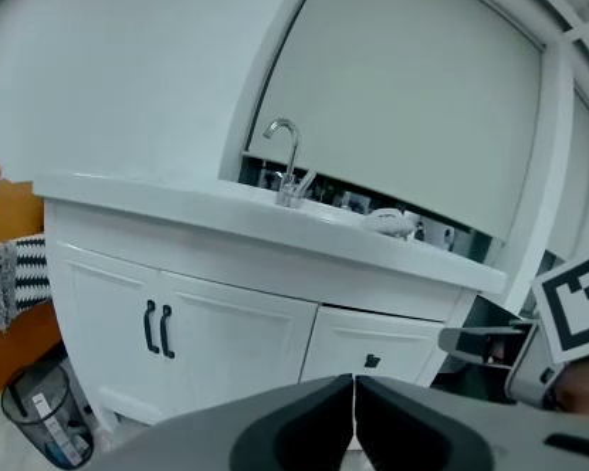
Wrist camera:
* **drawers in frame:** 1
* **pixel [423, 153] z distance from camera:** 93.8 centimeters
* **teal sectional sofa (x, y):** Not in this picture
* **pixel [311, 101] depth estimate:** 95.1 centimeters
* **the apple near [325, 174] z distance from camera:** Not in this picture
